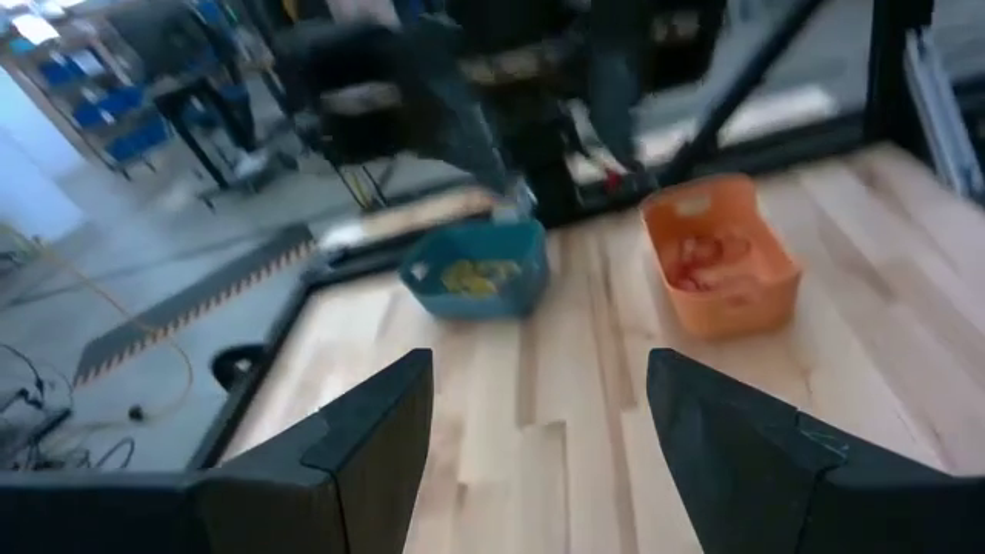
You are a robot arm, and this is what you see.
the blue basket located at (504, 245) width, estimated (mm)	166
